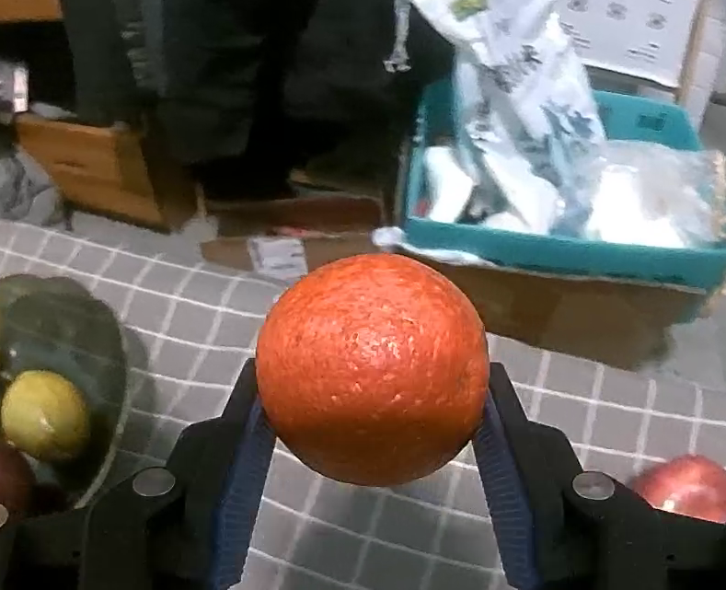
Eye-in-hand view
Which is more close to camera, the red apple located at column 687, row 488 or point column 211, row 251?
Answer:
The red apple located at column 687, row 488, by the look of it.
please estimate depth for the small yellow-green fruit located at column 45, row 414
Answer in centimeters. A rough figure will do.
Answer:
I'd say 32 centimeters.
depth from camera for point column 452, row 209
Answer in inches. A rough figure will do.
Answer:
Somewhere near 23 inches.
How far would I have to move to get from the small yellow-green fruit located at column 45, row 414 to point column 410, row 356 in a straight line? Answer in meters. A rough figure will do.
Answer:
Best guess: 0.31 meters.
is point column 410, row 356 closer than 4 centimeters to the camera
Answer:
nope
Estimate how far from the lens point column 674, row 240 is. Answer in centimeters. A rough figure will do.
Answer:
Point column 674, row 240 sits about 52 centimeters away.
